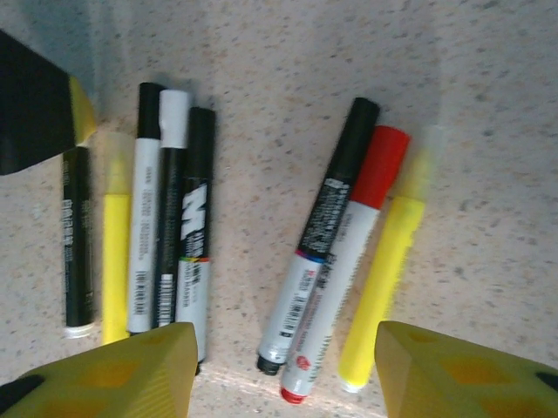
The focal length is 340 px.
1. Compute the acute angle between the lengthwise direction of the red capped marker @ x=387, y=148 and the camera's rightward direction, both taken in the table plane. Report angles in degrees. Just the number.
70
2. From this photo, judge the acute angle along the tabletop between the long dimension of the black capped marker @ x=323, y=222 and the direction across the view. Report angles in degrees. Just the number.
69
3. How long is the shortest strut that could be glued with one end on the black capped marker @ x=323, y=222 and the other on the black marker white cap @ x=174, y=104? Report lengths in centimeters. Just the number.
7.5
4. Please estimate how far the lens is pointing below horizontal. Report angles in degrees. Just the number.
77
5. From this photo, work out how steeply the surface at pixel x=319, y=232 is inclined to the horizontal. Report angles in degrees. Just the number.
2
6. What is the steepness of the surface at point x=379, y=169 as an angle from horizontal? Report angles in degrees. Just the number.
1
